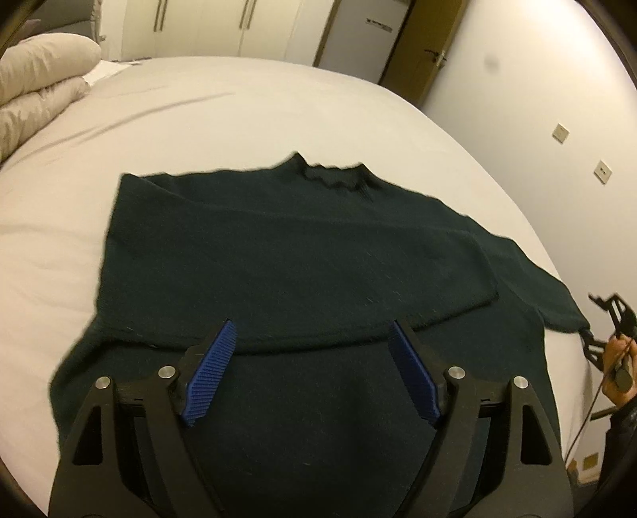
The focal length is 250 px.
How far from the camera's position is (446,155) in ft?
1.83

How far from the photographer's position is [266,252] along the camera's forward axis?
0.715 ft

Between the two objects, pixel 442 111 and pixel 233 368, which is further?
pixel 442 111

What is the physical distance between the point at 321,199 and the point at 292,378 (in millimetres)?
202

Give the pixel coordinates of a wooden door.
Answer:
(430, 43)

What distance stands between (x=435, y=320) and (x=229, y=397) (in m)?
0.20

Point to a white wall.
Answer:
(557, 99)

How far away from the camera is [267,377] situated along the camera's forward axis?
0.16 meters

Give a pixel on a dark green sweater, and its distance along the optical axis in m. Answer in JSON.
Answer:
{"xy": [302, 259], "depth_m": 0.223}

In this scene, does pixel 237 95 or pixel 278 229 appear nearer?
pixel 278 229

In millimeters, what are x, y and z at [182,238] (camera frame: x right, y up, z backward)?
(-118, 19, -201)

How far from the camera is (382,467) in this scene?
0.411 feet

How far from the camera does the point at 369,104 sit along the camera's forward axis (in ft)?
2.17

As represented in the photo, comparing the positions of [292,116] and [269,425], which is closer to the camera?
[269,425]

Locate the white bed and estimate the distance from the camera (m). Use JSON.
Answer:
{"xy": [247, 107], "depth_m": 0.437}

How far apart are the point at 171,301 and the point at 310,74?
0.99 meters

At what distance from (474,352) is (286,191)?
27.6 cm

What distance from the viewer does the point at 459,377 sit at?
6.9 cm

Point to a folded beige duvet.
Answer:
(43,87)

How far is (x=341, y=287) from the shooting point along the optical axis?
21.5cm

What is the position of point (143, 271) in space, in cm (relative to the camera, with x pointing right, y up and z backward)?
(-14.3, -1.0, -17.2)

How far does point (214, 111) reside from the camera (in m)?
0.40
